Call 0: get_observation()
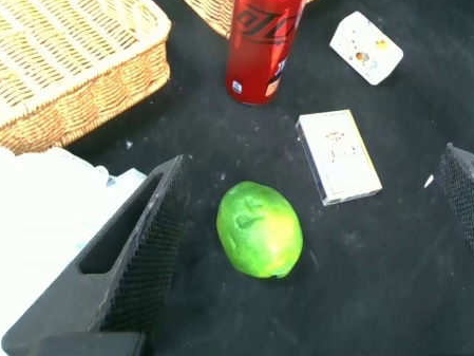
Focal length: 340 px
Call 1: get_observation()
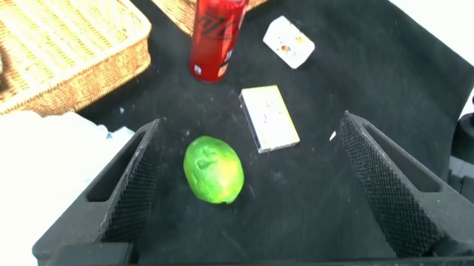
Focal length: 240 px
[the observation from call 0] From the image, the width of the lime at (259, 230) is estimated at 0.066 metres.
